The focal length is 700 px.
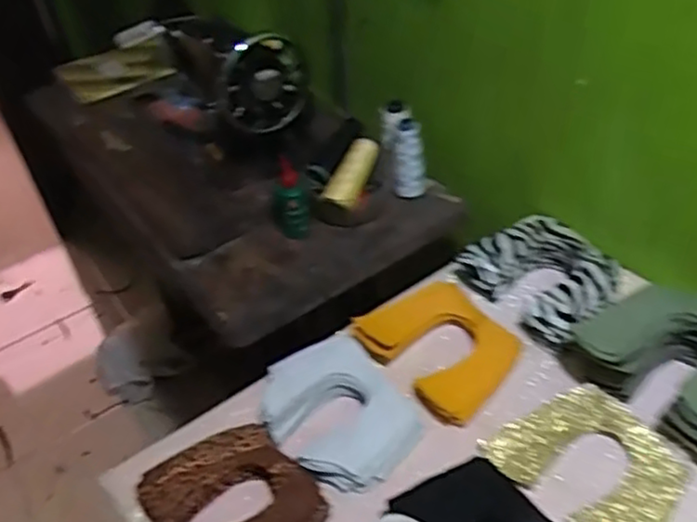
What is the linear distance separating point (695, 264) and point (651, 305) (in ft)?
0.264

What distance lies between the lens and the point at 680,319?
69.5 centimetres

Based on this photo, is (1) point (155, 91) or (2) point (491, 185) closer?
(2) point (491, 185)

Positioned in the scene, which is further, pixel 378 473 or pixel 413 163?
pixel 413 163

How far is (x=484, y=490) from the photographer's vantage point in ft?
1.992

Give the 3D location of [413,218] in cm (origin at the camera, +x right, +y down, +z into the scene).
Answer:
(9.1, -6.0, 99.1)

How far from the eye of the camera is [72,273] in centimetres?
232.4

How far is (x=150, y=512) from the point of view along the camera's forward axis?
25.43 inches

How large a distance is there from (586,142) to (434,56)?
306 millimetres

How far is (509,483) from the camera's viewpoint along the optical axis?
0.613m

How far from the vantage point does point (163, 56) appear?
4.295 ft

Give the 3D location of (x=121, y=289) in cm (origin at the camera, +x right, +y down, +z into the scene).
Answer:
(-69.9, 8.7, 215.7)

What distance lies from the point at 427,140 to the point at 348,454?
1.910 ft

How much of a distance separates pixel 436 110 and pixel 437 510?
64.6 centimetres

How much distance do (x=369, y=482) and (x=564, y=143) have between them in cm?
46.9

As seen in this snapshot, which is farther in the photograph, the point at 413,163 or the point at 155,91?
the point at 155,91

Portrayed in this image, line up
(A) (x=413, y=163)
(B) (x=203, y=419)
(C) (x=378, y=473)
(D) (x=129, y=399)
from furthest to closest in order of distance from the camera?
(D) (x=129, y=399)
(A) (x=413, y=163)
(B) (x=203, y=419)
(C) (x=378, y=473)

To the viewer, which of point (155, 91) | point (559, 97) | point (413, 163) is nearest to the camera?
point (559, 97)

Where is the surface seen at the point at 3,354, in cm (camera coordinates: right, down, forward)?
(-98.5, 26.7, 200.0)

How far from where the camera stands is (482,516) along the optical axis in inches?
23.13

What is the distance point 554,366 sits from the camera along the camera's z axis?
744 mm

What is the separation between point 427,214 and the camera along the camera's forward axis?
993 millimetres

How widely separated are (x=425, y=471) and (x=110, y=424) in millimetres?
1278
